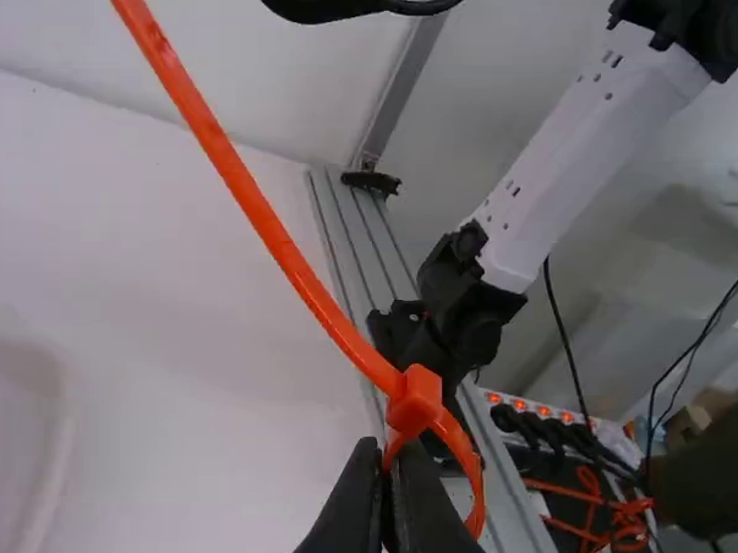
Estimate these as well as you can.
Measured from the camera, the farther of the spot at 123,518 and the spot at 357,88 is the spot at 357,88.
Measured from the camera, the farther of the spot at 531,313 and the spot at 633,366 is the spot at 633,366.
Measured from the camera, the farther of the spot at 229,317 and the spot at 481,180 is the spot at 481,180.
